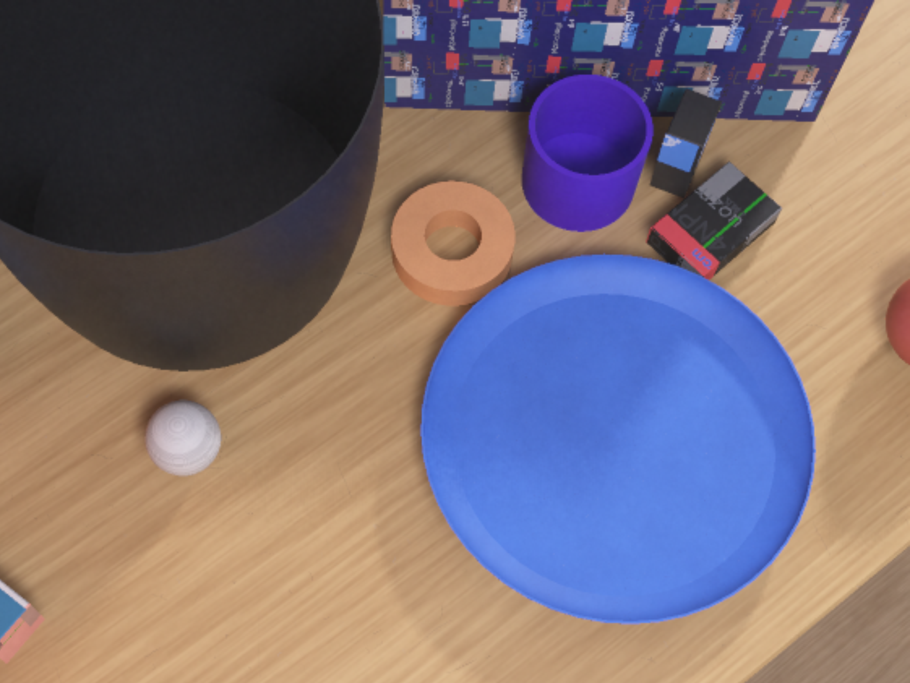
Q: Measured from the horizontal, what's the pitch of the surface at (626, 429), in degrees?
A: 0
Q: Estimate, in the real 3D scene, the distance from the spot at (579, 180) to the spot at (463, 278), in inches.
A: 3
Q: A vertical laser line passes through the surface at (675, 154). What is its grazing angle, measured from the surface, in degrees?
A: 0
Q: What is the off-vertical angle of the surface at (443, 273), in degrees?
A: 90
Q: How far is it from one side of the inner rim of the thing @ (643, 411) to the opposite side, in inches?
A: 8
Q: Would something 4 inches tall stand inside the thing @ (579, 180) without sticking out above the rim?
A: No.
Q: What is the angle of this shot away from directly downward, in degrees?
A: 24
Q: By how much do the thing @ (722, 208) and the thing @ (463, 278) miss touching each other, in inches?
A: 3
